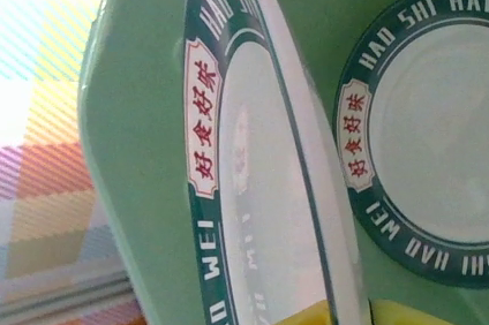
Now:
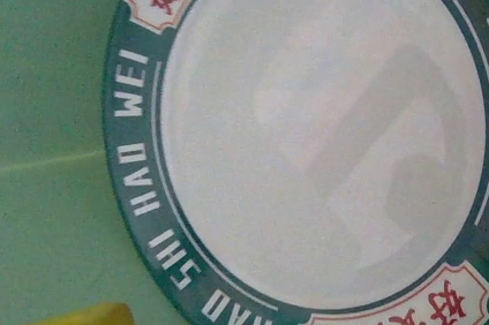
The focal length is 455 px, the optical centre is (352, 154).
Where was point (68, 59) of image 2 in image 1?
hidden
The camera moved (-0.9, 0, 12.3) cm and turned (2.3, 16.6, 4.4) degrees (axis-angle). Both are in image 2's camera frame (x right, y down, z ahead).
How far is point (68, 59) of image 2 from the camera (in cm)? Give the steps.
In image 1: hidden, so can't triangulate
Estimated depth ≈ 18.2 cm
